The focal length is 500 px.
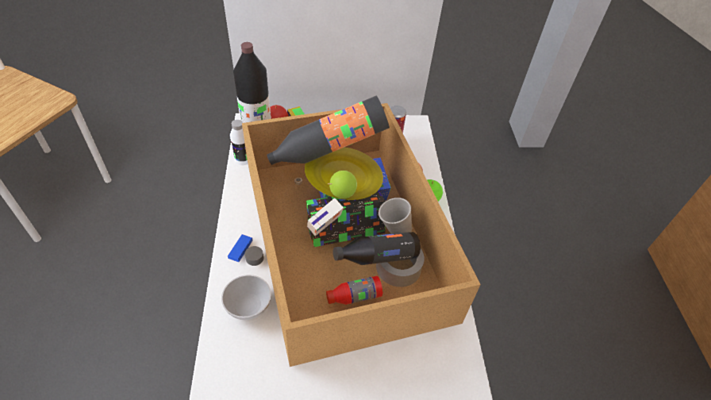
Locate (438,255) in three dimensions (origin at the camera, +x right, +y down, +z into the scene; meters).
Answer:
(0.196, 0.132, 1.181)

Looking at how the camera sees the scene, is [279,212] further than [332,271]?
Yes

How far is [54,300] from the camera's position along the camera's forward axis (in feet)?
6.12

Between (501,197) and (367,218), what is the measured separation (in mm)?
1281

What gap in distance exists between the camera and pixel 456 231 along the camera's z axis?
2188 mm

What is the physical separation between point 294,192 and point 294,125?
0.595 feet

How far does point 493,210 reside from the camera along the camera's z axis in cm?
227.9

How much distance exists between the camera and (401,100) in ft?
5.70

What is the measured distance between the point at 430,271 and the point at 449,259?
0.394 ft

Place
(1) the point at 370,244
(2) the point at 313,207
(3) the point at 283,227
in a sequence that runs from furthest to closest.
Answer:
(3) the point at 283,227 → (2) the point at 313,207 → (1) the point at 370,244

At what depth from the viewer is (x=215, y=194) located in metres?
2.25

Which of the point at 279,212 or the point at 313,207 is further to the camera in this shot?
the point at 279,212

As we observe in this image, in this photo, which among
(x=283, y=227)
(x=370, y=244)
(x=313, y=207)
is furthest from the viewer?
(x=283, y=227)

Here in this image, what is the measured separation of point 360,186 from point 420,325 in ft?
1.25

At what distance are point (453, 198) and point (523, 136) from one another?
539mm

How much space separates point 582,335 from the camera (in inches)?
74.52

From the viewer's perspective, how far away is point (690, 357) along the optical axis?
185.8cm

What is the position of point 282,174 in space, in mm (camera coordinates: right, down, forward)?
(-208, -73, 1416)

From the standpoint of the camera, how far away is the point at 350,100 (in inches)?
67.99

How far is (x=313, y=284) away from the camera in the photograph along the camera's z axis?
118.6cm

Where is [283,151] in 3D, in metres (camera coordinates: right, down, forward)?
(-0.178, -0.119, 1.241)

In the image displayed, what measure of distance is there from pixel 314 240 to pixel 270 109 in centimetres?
49.6
